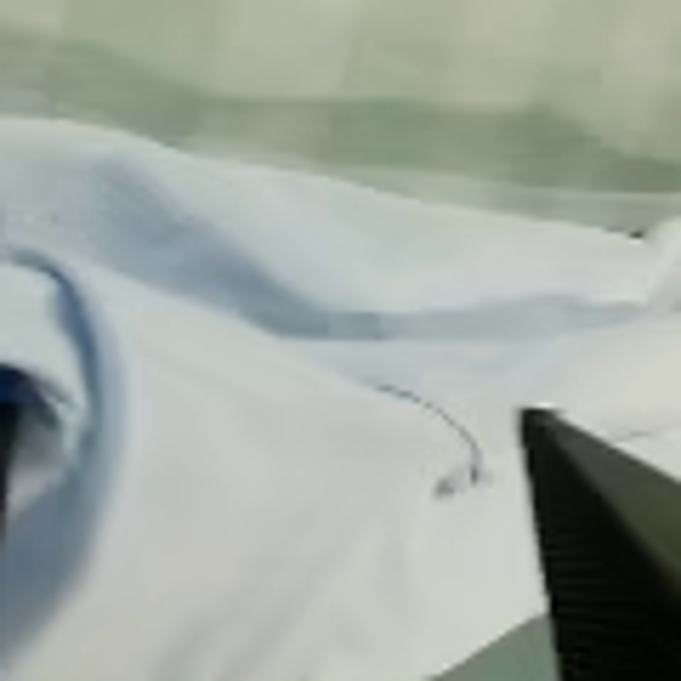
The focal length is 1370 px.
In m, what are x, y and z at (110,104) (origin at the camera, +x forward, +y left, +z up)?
(0.223, 0.038, 0.039)

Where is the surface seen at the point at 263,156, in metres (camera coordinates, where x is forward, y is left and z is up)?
(0.259, 0.015, 0.035)

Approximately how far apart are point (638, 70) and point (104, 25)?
0.645 ft

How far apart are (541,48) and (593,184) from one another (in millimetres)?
61

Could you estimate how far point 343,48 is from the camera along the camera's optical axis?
266 mm

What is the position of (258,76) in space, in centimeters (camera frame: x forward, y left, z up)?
(24.9, 1.5, 4.9)

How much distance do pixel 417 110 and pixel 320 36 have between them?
0.138 ft

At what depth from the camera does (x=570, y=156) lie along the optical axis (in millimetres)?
358

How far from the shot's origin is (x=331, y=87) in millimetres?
268

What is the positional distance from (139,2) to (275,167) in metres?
0.054

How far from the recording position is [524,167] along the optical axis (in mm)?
341

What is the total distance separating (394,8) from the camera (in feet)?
0.897

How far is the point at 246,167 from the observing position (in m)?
0.254

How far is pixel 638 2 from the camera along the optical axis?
35.5 cm

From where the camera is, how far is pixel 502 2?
0.999 ft

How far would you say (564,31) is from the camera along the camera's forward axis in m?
0.332
